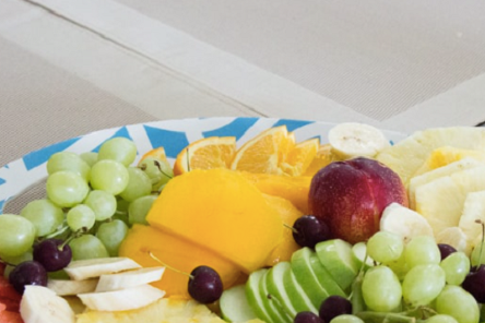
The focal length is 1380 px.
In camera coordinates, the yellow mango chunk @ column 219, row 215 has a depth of 727 mm.
